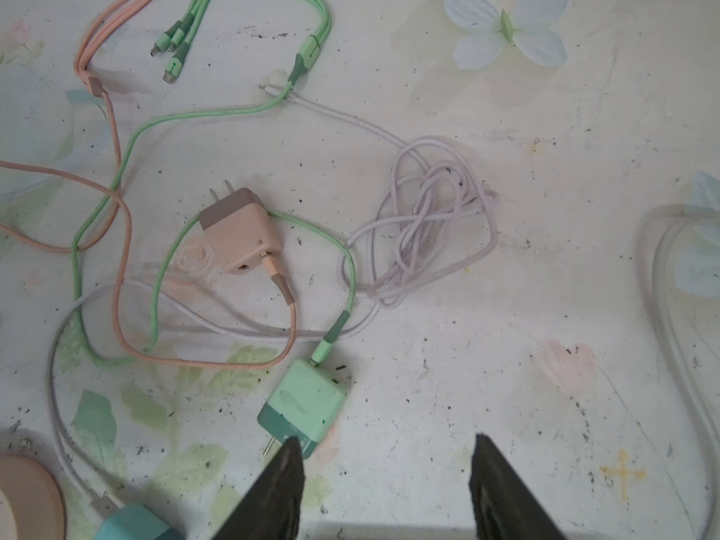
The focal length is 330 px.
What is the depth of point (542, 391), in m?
0.220
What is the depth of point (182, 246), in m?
0.266
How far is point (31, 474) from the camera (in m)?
0.231
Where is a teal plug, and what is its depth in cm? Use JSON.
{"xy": [301, 409], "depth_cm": 20.7}
